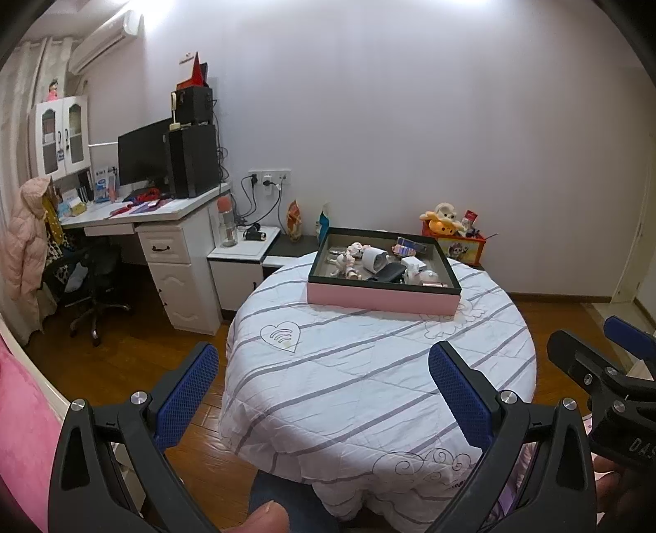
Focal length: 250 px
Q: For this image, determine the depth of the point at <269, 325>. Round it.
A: 41 centimeters
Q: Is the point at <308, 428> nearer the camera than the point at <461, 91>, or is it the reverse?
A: The point at <308, 428>
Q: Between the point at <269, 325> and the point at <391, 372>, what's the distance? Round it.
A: 21 centimeters
